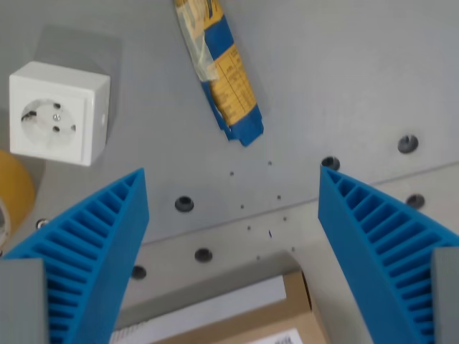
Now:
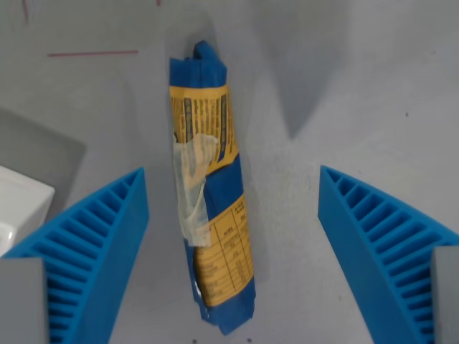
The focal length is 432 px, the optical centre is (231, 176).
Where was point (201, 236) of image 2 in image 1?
[211, 71]
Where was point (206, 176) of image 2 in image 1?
[204, 30]
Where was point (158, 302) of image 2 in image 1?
[199, 148]
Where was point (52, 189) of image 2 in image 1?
[108, 77]
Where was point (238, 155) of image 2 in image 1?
[224, 15]
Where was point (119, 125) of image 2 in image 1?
[140, 17]
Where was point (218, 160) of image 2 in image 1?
[209, 17]
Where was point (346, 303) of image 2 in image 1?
[331, 116]
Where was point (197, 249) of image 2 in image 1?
[211, 82]
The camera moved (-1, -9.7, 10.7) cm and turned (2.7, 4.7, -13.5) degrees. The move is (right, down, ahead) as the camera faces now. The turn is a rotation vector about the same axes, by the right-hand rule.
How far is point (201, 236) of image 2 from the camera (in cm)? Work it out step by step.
In image 1: (211, 71)
Lens distortion: small
With the camera's turn undone = (211, 71) rotated by (-2.7, -4.7, 13.5) degrees = (199, 86)
Parallax in y = 86 - 236 = -150 px
Pixels from centre = 86 - 176 = -90 px
Depth = (focal length * move down - pixels from centre * move ahead) / parallax = (432 * (-9.7) - (-90) * 10.7) / (-150) = (-4190.4 - (-963)) / (-150) = -3227.4 / (-150) = 21.5 cm
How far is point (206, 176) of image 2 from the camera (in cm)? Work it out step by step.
In image 1: (204, 30)
Lens distortion: small
With the camera's turn undone = (204, 30) rotated by (-2.7, -4.7, 13.5) degrees = (201, 45)
Parallax in y = 45 - 176 = -131 px
Pixels from centre = 45 - 176 = -131 px
Depth = (focal length * move down - pixels from centre * move ahead) / parallax = (432 * (-9.7) - (-131) * 10.7) / (-131) = (-4190.4 - (-1401.7)) / (-131) = -2788.7 / (-131) = 21.3 cm
